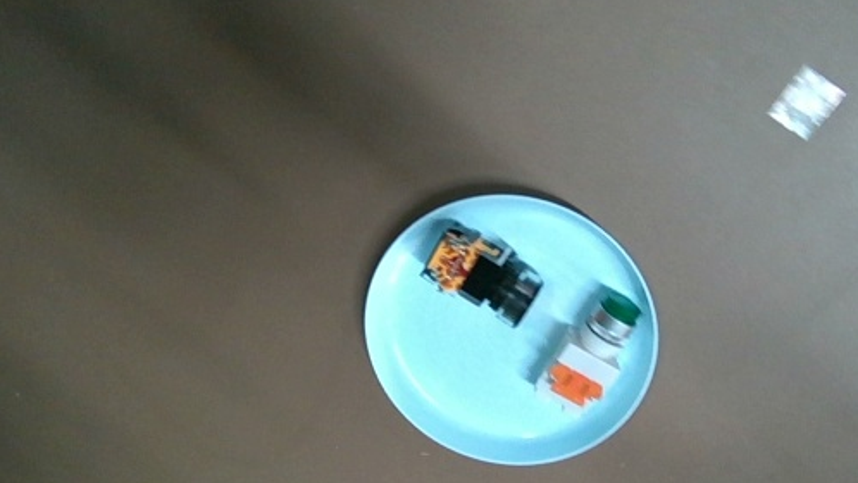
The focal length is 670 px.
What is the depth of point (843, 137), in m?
0.355
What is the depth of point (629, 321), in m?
0.393
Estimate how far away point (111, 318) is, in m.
0.485
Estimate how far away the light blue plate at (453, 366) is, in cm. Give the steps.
Actual size ≈ 18.4 cm
Edges: (366, 330), (657, 330)
Size in the image = 657 − 366 = 291 px
Distance = focal length × actual size ÷ size in the image = 670 × 18.4 ÷ 291 = 42.4 cm
